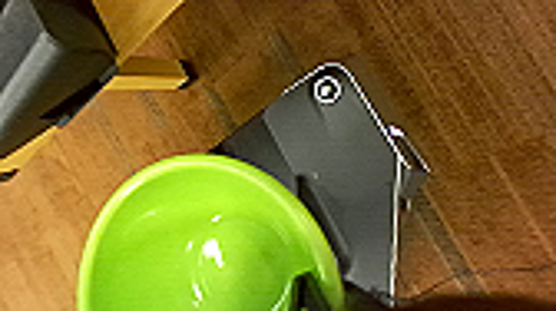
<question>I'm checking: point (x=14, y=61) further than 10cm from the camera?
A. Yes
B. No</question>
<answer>A.</answer>
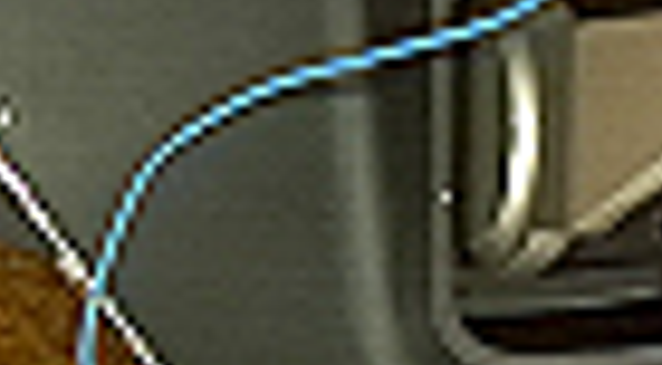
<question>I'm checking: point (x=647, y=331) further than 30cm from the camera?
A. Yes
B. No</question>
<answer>A.</answer>
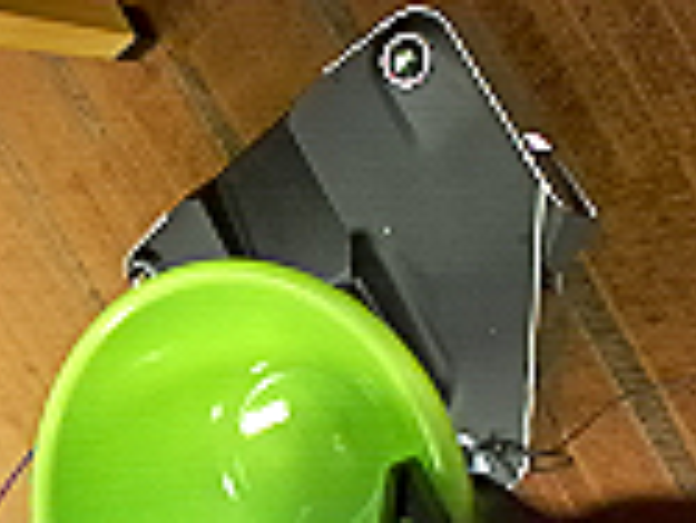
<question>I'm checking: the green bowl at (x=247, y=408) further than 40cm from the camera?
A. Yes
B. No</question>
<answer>B.</answer>
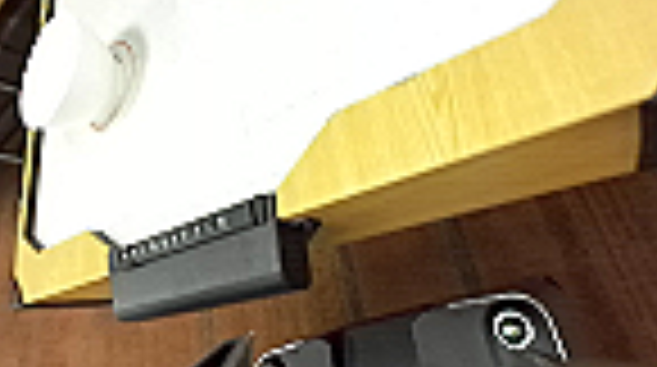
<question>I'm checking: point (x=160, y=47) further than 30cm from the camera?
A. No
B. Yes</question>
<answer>B.</answer>
